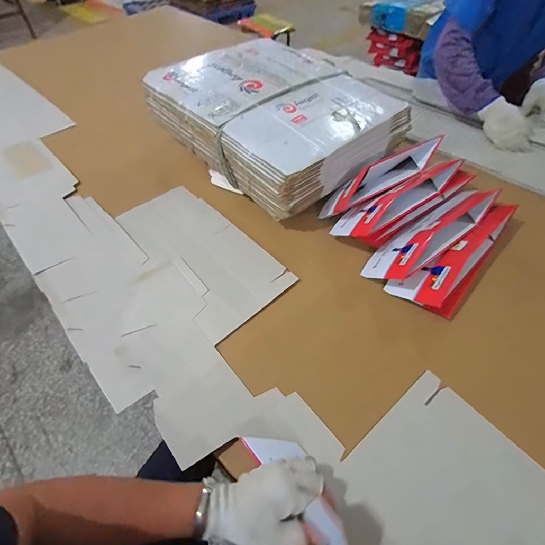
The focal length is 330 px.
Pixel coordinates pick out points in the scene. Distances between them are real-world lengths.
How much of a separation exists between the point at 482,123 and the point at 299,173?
26.04 inches

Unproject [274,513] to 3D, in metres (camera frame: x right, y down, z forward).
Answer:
(0.002, 0.262, 0.356)

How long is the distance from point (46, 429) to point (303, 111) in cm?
132.3

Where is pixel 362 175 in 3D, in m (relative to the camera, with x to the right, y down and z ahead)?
(0.190, -0.203, 0.690)

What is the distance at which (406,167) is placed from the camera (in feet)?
2.557

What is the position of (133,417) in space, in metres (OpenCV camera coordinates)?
(-0.497, 0.516, 1.170)

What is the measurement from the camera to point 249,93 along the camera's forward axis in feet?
2.513

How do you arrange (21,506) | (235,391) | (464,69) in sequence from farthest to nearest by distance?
(464,69)
(235,391)
(21,506)

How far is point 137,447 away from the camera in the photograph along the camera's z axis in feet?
3.683

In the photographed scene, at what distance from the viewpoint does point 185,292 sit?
61.3 cm

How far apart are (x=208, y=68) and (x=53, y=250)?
22.44 inches

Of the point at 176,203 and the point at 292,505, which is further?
the point at 176,203

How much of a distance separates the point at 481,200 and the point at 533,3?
652 mm

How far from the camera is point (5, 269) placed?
5.353 ft

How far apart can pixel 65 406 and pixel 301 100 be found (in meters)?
1.283

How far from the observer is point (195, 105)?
719 mm

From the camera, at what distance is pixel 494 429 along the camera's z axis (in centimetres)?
47.5

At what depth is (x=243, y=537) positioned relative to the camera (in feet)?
1.137

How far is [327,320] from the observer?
577 millimetres

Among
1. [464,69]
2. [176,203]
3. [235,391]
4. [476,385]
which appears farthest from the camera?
[464,69]

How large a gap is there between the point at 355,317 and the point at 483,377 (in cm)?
30.6

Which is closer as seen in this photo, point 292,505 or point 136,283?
point 292,505

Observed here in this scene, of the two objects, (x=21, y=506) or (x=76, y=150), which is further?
(x=76, y=150)
